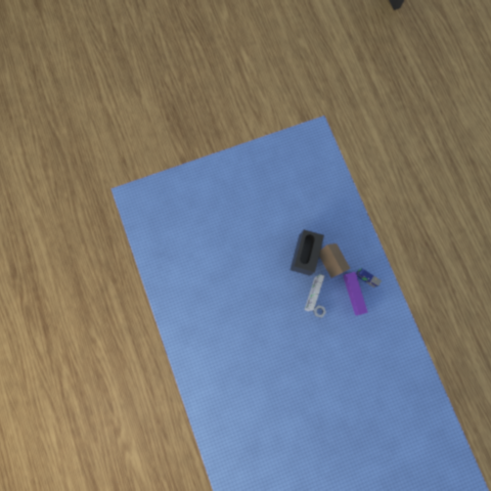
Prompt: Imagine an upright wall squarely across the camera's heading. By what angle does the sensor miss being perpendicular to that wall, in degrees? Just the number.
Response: 11

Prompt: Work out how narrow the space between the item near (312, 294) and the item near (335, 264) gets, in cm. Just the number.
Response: 2.8

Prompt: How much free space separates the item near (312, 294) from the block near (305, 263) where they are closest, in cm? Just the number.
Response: 1.2

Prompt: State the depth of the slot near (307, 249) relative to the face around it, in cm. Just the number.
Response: 3.8

